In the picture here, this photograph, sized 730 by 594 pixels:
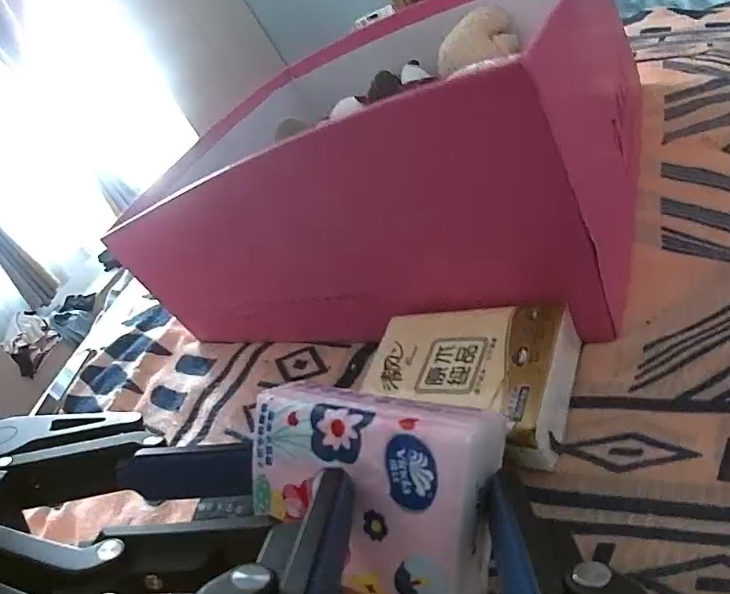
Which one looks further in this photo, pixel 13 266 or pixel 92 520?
pixel 13 266

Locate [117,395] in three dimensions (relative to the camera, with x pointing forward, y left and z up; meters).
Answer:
(0.350, 0.197, -0.071)

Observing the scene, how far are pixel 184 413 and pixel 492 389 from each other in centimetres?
20.6

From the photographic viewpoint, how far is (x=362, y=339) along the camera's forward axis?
0.232 metres

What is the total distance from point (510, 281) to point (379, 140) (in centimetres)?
6.3

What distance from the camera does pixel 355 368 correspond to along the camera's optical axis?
0.224 metres

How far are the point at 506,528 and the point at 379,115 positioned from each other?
0.361 feet

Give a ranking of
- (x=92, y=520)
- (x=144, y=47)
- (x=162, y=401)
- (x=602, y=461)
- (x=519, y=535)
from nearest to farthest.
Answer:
(x=519, y=535) → (x=602, y=461) → (x=92, y=520) → (x=162, y=401) → (x=144, y=47)

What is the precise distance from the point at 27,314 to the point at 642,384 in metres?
2.489

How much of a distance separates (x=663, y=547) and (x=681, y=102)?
0.866ft

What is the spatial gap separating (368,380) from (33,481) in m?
0.130

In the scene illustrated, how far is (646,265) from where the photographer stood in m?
0.173

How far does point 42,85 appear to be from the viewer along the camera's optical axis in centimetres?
193.0

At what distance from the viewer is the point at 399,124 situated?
0.436ft

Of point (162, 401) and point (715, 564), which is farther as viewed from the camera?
point (162, 401)

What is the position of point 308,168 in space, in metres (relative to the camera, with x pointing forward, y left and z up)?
(0.162, 0.019, 0.043)

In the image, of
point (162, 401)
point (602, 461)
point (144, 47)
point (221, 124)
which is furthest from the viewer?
point (144, 47)

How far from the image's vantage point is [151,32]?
2.203 m

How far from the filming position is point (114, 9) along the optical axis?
6.724ft

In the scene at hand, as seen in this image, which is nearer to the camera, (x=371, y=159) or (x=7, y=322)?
(x=371, y=159)

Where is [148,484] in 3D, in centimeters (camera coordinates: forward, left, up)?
(14.5, 7.4, -5.9)

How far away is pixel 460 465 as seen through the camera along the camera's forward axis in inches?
3.95

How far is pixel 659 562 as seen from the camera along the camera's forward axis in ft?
0.316
